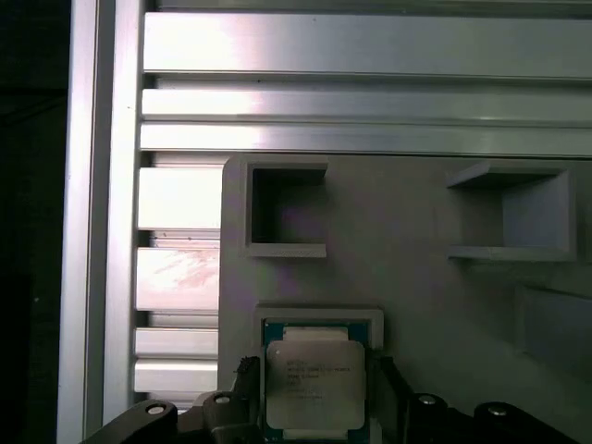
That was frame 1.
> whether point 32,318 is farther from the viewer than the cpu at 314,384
Yes
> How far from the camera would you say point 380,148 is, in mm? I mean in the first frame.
The depth is 182 millimetres.
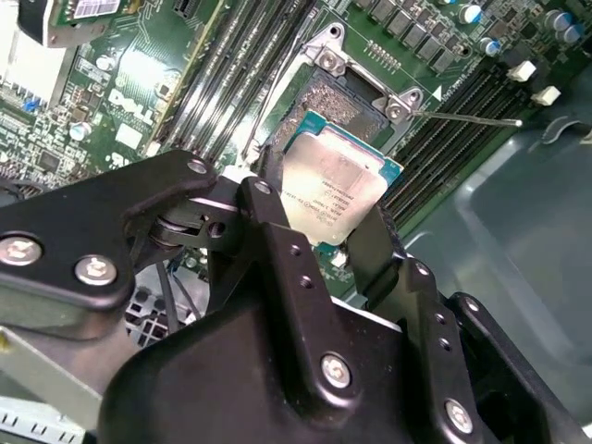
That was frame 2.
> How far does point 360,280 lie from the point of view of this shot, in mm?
143 millimetres, roughly.
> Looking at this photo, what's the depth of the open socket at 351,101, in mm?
Close to 204 millimetres.
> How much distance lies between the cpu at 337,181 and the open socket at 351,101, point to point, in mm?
Just about 75 millimetres.
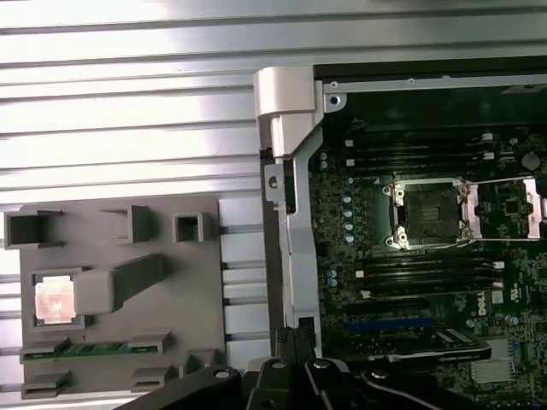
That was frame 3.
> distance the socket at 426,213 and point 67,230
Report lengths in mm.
They're about 391 millimetres apart.
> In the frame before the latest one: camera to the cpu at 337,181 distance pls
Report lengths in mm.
It's about 149 millimetres away.
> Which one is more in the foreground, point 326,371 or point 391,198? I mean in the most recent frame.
Point 326,371 is closest.
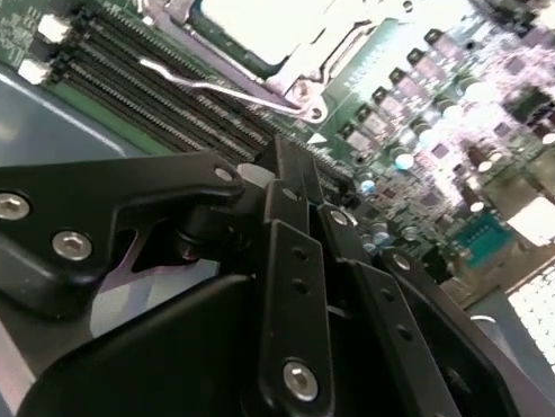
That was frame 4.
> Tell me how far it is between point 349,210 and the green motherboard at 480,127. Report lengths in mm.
Best guess: 70 millimetres.
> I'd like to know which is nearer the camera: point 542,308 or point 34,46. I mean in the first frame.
It's point 542,308.
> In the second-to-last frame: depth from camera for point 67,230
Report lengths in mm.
369 millimetres, roughly.
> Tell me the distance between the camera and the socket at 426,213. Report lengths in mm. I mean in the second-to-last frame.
363 millimetres from the camera.
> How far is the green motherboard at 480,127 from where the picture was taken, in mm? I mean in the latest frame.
Somewhere near 207 millimetres.
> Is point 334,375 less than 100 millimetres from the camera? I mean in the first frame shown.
No
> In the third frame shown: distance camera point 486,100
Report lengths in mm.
It's 259 millimetres away.
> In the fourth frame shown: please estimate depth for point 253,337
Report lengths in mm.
Depth: 73 millimetres.
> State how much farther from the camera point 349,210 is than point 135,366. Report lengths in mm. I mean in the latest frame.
Point 349,210 is 149 millimetres farther back.
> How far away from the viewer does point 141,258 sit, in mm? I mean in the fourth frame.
Depth: 106 millimetres.
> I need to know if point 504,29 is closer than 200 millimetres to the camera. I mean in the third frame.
No
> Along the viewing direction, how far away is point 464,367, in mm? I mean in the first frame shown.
Close to 172 millimetres.
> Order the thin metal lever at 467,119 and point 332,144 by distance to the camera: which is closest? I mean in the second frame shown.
point 332,144
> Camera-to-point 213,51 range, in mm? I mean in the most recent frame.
It's about 181 millimetres away.
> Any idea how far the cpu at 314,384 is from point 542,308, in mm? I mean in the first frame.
104 millimetres
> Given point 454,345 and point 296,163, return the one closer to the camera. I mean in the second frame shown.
Point 454,345 is closer to the camera.
